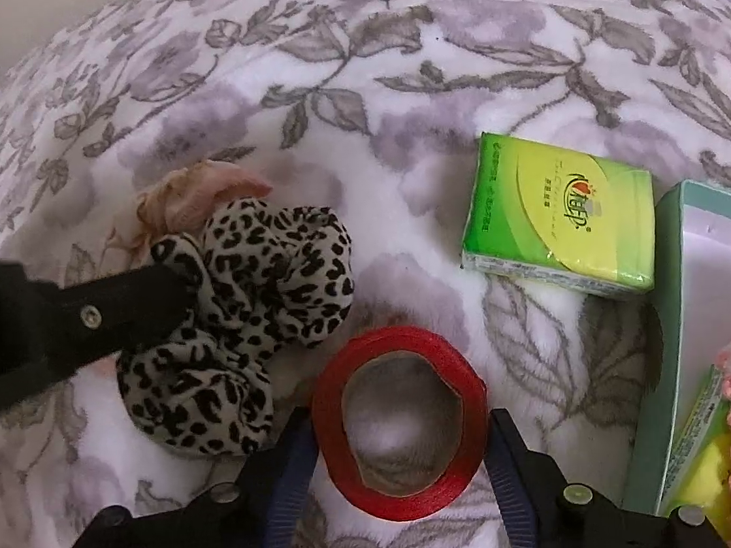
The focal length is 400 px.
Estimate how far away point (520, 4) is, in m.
0.159
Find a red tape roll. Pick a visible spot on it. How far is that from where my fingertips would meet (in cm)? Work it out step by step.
Where the fingertips would meet: pixel (399, 421), depth ~ 12.9 cm
Red tape roll: pixel (445, 358), depth ~ 11.4 cm
Ahead = object depth - fingertip depth = 11.4 - 12.9 = -1.5 cm
Right of the fingertips ~ 1.3 cm
Down from the fingertips ~ -2.3 cm
Distance = sqrt(ahead**2 + right**2 + down**2) = sqrt((-1.5)**2 + 1.3**2 + (-2.3)**2) = 3.0 cm
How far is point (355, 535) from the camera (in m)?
0.120
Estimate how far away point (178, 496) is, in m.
0.129
